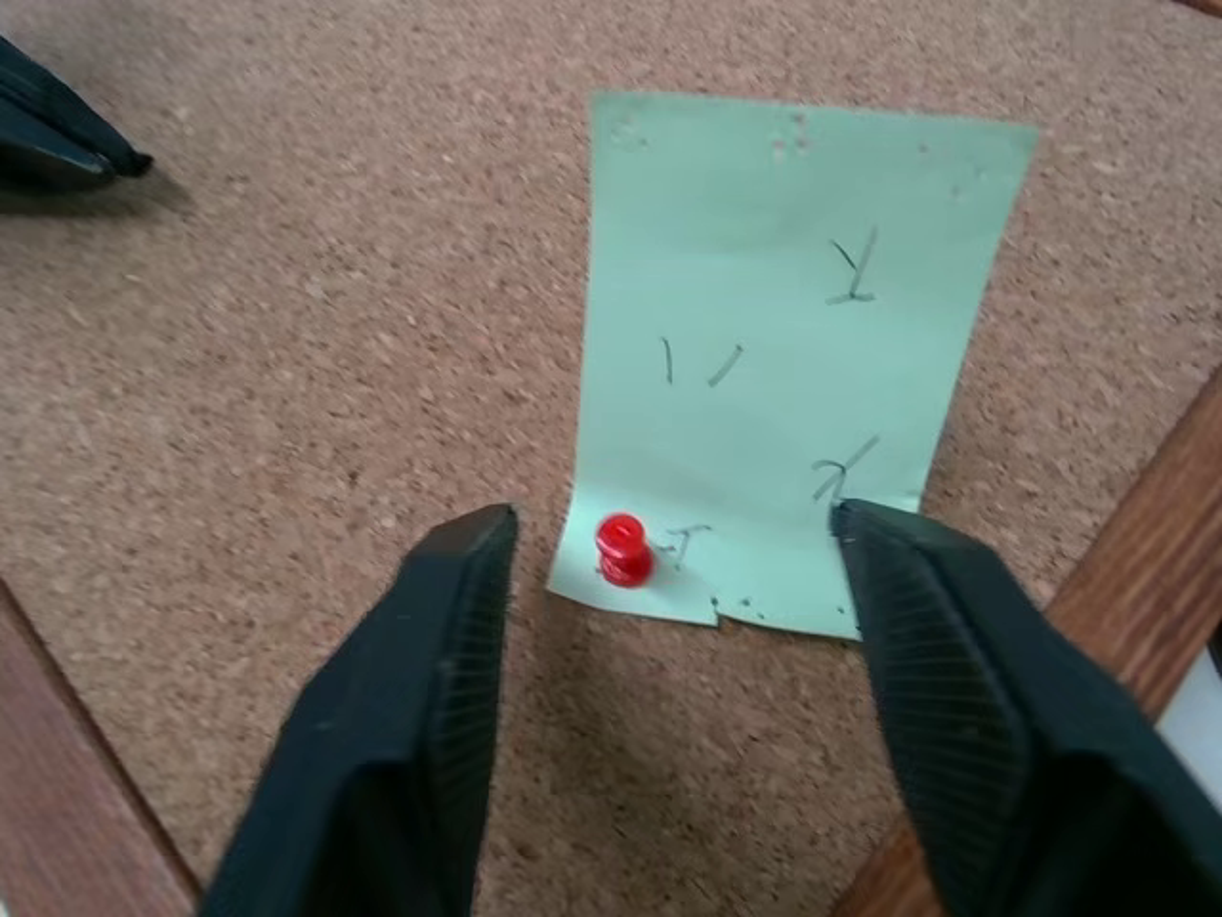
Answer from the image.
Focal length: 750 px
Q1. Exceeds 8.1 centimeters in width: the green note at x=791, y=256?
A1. No.

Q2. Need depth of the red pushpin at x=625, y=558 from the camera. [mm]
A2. It's about 105 millimeters away.

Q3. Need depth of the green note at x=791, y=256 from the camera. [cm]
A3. Around 9.7 centimeters.

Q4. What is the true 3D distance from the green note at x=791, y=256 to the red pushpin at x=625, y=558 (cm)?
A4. approx 4.6 centimeters

